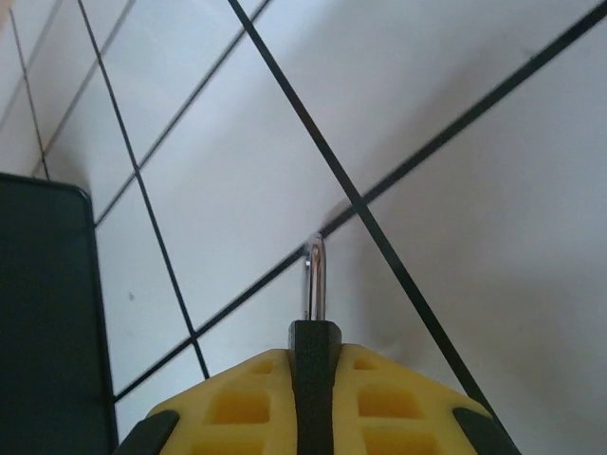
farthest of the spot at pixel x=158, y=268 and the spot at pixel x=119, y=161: The spot at pixel x=119, y=161.
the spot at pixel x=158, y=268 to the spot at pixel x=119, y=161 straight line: 7.7 centimetres.
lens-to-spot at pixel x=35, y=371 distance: 18.3 centimetres.
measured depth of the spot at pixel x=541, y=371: 9.3 centimetres.
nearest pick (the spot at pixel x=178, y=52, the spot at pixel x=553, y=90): The spot at pixel x=553, y=90.
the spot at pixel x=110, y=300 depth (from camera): 21.6 centimetres.
